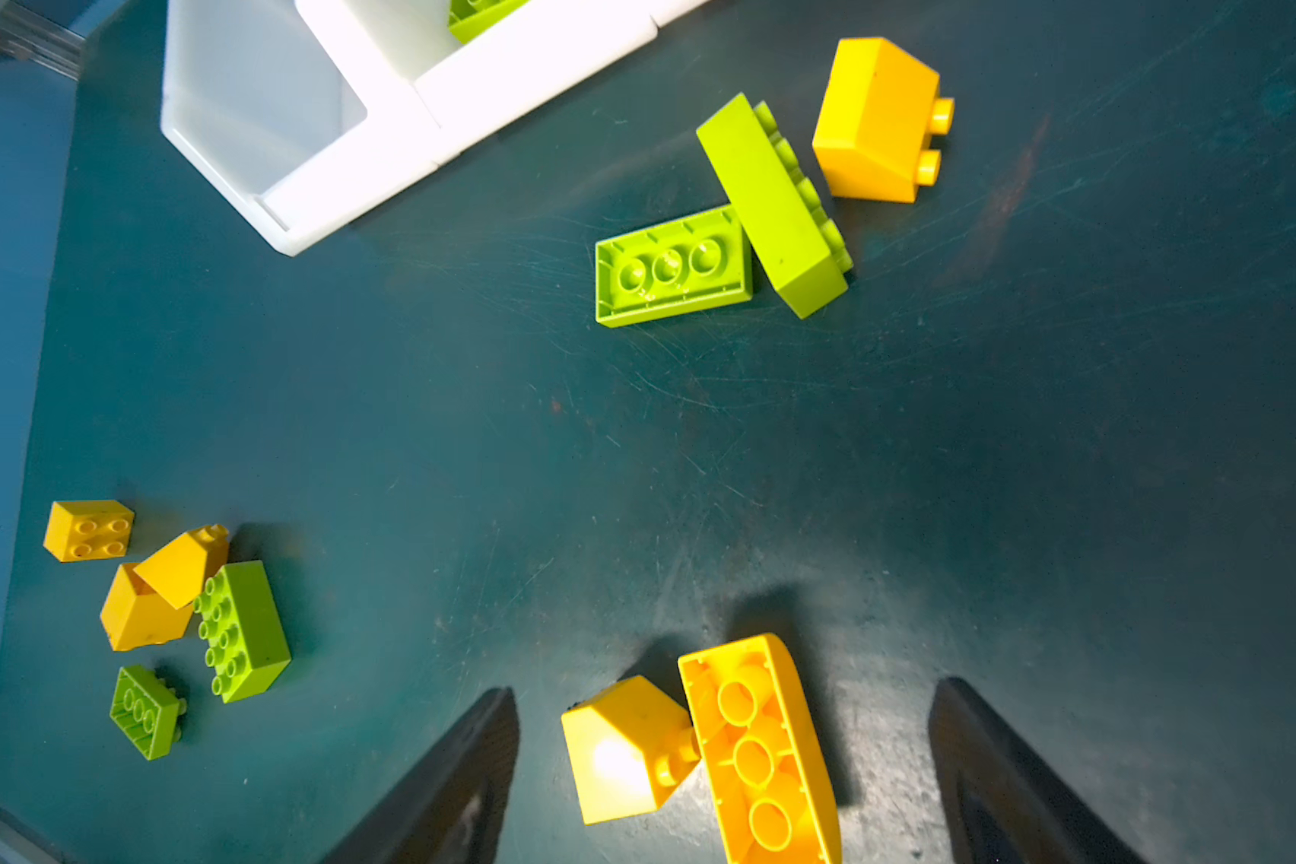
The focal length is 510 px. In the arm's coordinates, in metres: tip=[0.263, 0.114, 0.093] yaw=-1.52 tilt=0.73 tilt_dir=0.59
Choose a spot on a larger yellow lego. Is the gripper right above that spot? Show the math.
Larger yellow lego: pixel (744, 686)
Spot straight below the gripper: (822, 638)
Offset right in the image ≈ -0.022 m
Offset up in the image ≈ -0.012 m
Image right, in the arm's axes = (cos(yaw), sin(yaw)) = (cos(-1.52), sin(-1.52)) = (0.051, -0.999)
Image up, in the arm's axes = (-sin(yaw), cos(yaw)) = (0.999, 0.051)
Move = offset right · image right + offset up · image up = -0.022 · (0.051, -0.999) + (-0.012) · (0.999, 0.051) = (-0.013, 0.021) m
New position = tip + move = (0.263, 0.114) + (-0.013, 0.021) = (0.250, 0.135) m
Distance to move = √((-0.013)² + 0.021²) = 0.025 m
Lined up (within 0.02 m)? 0.025 ≥ 0.02, so no
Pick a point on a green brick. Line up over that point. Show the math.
Green brick: pixel (795, 236)
Spot straight below the gripper: (822, 638)
Offset right in the image ≈ 0.001 m
Offset up in the image ≈ 0.118 m
Image right, in the arm's axes = (cos(yaw), sin(yaw)) = (cos(-1.52), sin(-1.52)) = (0.051, -0.999)
Image up, in the arm's axes = (-sin(yaw), cos(yaw)) = (0.999, 0.051)
Move = offset right · image right + offset up · image up = 0.001 · (0.051, -0.999) + 0.118 · (0.999, 0.051) = (0.118, 0.005) m
New position = tip + move = (0.263, 0.114) + (0.118, 0.005) = (0.381, 0.119) m
Distance to move = √(0.118² + 0.005²) = 0.118 m
Already lined up (within 0.02 m)? 0.118 ≥ 0.02, so no
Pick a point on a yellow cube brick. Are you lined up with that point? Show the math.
Yellow cube brick: pixel (141, 619)
Spot straight below the gripper: (822, 638)
Offset right in the image ≈ -0.417 m
Offset up in the image ≈ -0.024 m, ignoring height (the point only appears above the landing spot because of the viewpoint)
Image right, in the arm's axes = (cos(yaw), sin(yaw)) = (cos(-1.52), sin(-1.52)) = (0.051, -0.999)
Image up, in the arm's axes = (-sin(yaw), cos(yaw)) = (0.999, 0.051)
Move = offset right · image right + offset up · image up = -0.417 · (0.051, -0.999) + (-0.024) · (0.999, 0.051) = (-0.045, 0.415) m
New position = tip + move = (0.263, 0.114) + (-0.045, 0.415) = (0.218, 0.529) m
Distance to move = √((-0.045)² + 0.415²) = 0.417 m
Lined up (within 0.02 m)? 0.417 ≥ 0.02, so no
